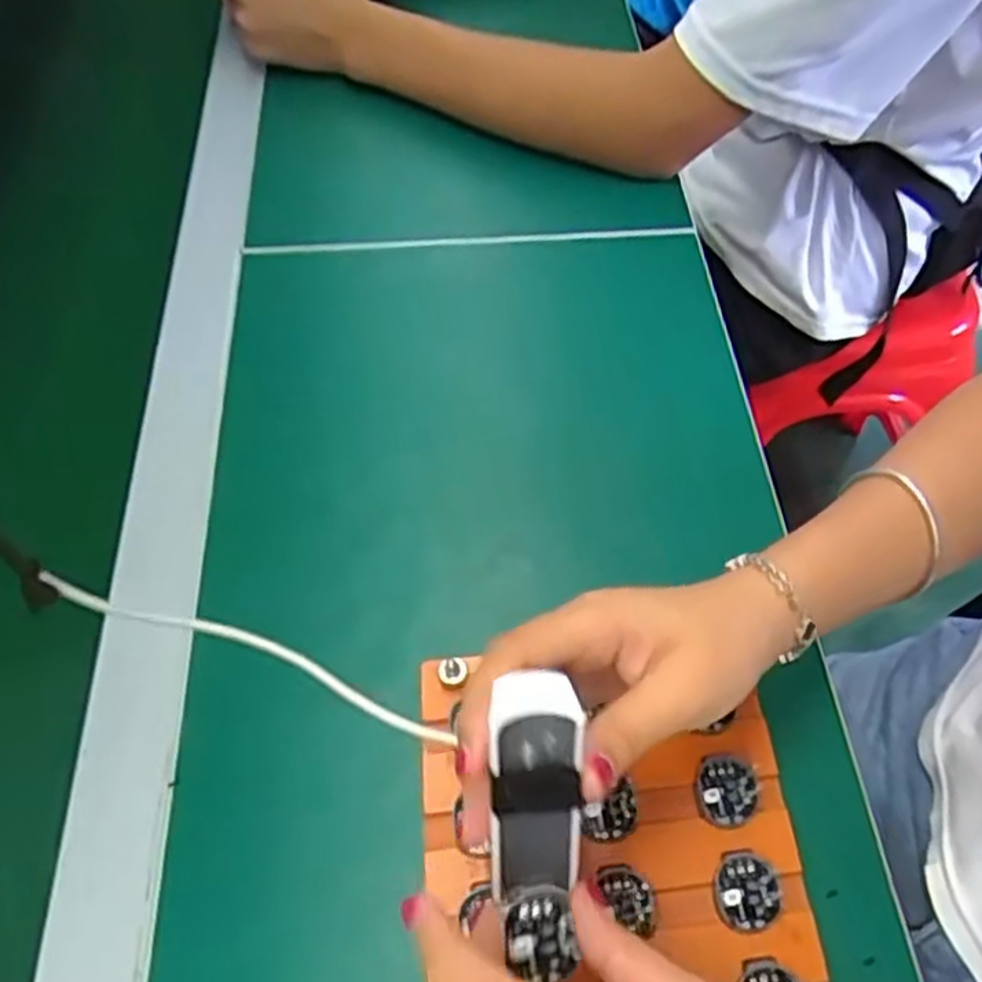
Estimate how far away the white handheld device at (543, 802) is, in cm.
27.3
